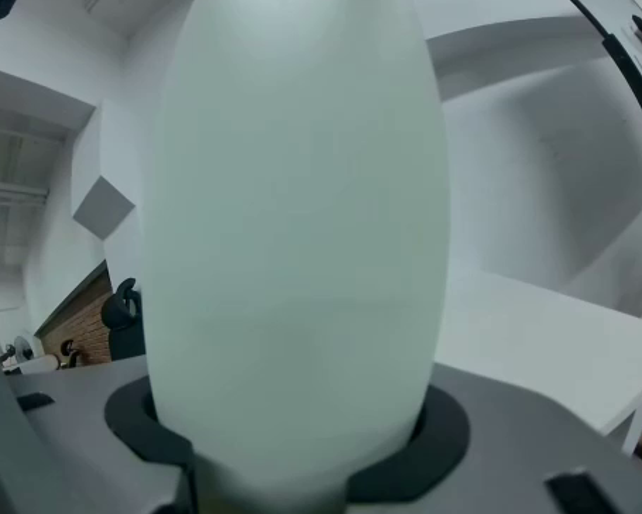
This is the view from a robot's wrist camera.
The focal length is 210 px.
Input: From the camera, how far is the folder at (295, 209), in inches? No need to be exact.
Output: 2in.
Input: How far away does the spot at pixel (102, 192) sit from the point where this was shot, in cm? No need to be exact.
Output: 61cm.
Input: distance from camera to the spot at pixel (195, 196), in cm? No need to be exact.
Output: 4cm.
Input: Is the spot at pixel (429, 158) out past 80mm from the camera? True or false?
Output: False.
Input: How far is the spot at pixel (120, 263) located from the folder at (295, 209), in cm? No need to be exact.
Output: 118cm.
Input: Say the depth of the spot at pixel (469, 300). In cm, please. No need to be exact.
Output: 62cm.
